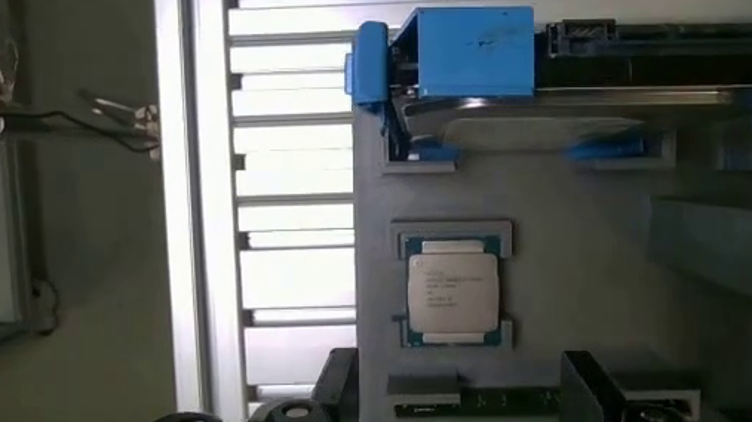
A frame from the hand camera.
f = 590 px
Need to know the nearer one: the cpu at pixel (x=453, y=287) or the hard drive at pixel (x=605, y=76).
hard drive
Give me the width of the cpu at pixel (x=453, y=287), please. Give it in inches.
1.7
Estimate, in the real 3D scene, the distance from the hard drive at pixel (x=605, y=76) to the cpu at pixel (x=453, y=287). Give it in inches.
6.2
